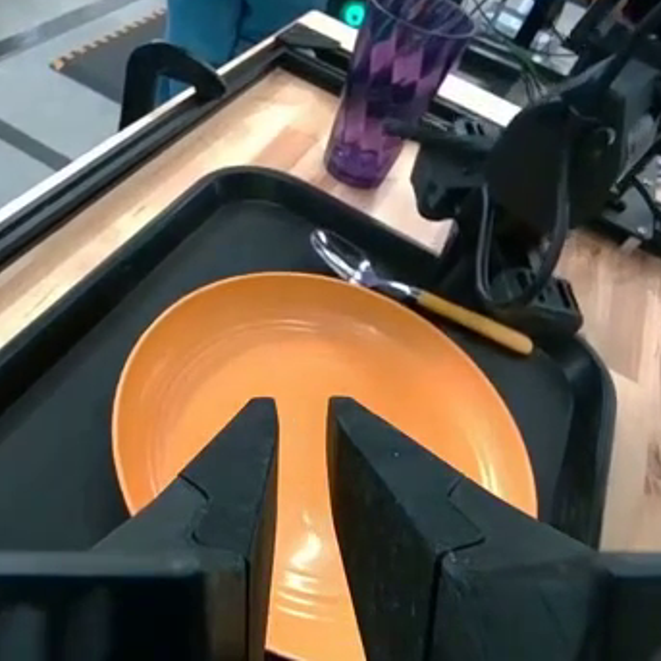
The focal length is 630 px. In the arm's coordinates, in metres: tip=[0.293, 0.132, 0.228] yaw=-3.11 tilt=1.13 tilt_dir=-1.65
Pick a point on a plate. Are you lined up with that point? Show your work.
Plate: at (299, 340)
Going straight down, the gripper lands: below the image
Error right in the image ≈ 0.070 m
Error up in the image ≈ 0.225 m
Image right, in the arm's axes = (cos(yaw), sin(yaw)) = (cos(-3.11), sin(-3.11)) = (-1.000, -0.032)
Image up, in the arm's axes = (-sin(yaw), cos(yaw)) = (0.032, -1.000)
Move = error right * image right + error up * image up = 0.070 * (-1.000, -0.032) + 0.225 * (0.032, -1.000) = (-0.063, -0.227) m
Target = tip + move = (0.293, 0.132) + (-0.063, -0.227) = (0.230, -0.095) m
Length of the move = sqrt((-0.063)^2 + (-0.227)^2) = 0.236 m
Lined up (within 0.02 m)? 0.236 >= 0.02, so no
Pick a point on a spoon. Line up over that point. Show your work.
Spoon: at (347, 259)
Going straight down, the gripper lands: below the image
Error right in the image ≈ 0.116 m
Error up in the image ≈ 0.320 m
Image right, in the arm's axes = (cos(yaw), sin(yaw)) = (cos(-3.11), sin(-3.11)) = (-1.000, -0.032)
Image up, in the arm's axes = (-sin(yaw), cos(yaw)) = (0.032, -1.000)
Move = error right * image right + error up * image up = 0.116 * (-1.000, -0.032) + 0.320 * (0.032, -1.000) = (-0.106, -0.324) m
Target = tip + move = (0.293, 0.132) + (-0.106, -0.324) = (0.187, -0.192) m
Length of the move = sqrt((-0.106)^2 + (-0.324)^2) = 0.341 m
Lined up before moving (within 0.02 m)? 0.341 >= 0.02, so no
